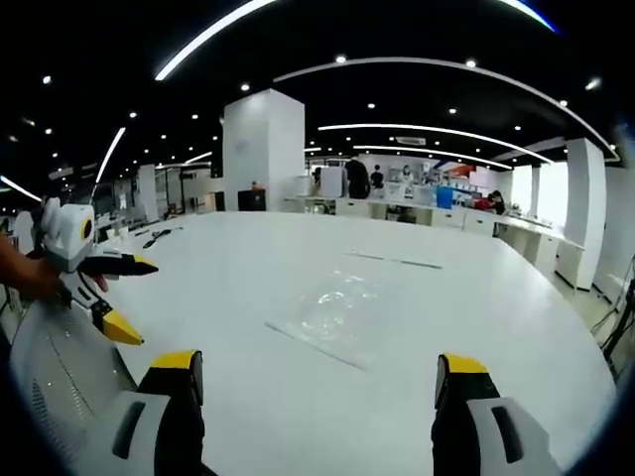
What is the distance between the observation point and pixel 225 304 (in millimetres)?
350

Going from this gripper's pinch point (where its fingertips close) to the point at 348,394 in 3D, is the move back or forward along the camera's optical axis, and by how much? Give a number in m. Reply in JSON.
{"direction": "forward", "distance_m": 0.058}

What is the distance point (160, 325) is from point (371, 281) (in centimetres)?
43.0

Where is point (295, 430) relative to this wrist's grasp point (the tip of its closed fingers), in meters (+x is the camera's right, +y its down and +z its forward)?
(-0.033, 0.110, 0.015)

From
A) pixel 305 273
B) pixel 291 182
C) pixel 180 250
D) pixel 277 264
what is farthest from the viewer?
pixel 291 182

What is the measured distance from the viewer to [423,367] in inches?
8.25

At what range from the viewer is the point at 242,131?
249.1cm

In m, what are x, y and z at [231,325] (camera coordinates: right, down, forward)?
(-0.136, 0.113, 0.295)

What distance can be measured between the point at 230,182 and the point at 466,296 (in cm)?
313.1

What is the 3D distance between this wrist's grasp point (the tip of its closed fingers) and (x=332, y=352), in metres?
0.14

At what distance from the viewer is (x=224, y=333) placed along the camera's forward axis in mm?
276

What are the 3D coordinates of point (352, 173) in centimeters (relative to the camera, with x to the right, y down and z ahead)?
(44.1, -104.1, 251.0)

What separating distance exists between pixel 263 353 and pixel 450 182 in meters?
6.42

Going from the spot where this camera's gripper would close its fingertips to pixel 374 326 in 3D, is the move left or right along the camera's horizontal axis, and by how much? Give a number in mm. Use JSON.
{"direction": "right", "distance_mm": 74}

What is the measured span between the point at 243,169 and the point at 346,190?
1469 millimetres

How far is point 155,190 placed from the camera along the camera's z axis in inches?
164.75

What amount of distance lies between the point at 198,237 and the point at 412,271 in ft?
2.80

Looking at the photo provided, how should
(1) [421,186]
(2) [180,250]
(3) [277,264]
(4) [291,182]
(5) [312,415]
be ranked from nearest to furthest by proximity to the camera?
(5) [312,415]
(3) [277,264]
(2) [180,250]
(1) [421,186]
(4) [291,182]

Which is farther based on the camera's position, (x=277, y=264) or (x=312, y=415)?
(x=277, y=264)

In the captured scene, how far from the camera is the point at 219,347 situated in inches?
9.71

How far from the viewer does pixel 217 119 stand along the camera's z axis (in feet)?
10.86

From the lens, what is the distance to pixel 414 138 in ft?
16.12

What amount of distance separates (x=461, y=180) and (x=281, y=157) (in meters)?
5.15

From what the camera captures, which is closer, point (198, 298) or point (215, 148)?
point (198, 298)

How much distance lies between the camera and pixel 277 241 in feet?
2.44

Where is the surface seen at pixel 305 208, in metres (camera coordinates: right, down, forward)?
(-0.198, -0.686, 3.097)
